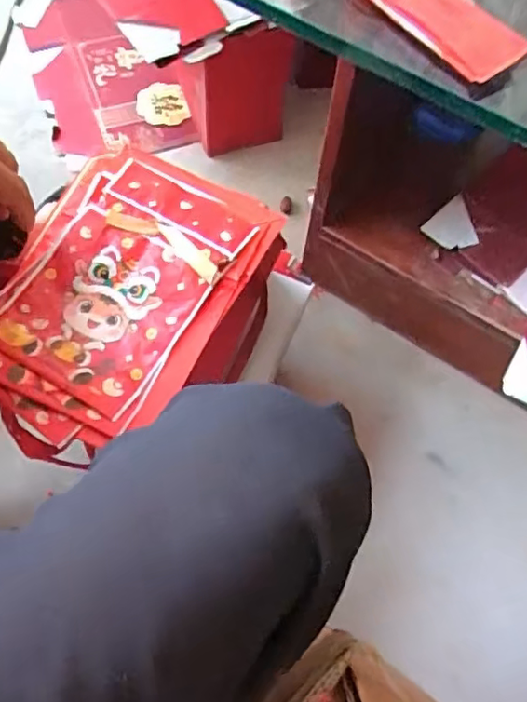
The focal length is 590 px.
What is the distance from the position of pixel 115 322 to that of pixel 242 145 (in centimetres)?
54.2

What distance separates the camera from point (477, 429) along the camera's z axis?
71.2 cm

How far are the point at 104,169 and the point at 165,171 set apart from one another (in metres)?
0.059

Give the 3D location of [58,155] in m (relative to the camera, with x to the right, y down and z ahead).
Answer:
(-0.299, -0.283, 0.862)

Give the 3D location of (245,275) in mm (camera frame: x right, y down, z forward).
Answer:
(-17, -70, 549)

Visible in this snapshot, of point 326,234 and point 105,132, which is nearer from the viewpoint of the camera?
point 326,234

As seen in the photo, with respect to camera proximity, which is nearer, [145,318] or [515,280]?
[145,318]

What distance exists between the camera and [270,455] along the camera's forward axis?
0.733ft

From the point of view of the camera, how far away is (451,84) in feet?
0.950

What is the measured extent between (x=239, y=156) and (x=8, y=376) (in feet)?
1.836

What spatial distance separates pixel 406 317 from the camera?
71.6 centimetres

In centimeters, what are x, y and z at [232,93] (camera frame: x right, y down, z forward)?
(-4.5, -36.6, 84.7)

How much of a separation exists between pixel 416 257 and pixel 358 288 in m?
0.081

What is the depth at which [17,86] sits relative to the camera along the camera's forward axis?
100.2cm

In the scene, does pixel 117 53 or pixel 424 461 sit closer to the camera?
pixel 424 461

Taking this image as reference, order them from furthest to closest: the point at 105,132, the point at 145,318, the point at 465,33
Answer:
1. the point at 105,132
2. the point at 145,318
3. the point at 465,33

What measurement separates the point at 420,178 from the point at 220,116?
1.224ft

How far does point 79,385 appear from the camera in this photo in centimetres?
49.2

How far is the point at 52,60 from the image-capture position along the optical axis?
0.975 metres

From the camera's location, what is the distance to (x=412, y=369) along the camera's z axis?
71.6 cm

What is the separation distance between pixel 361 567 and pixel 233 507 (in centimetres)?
48.0

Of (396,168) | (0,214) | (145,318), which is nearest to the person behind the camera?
(0,214)

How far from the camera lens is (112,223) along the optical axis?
552 millimetres
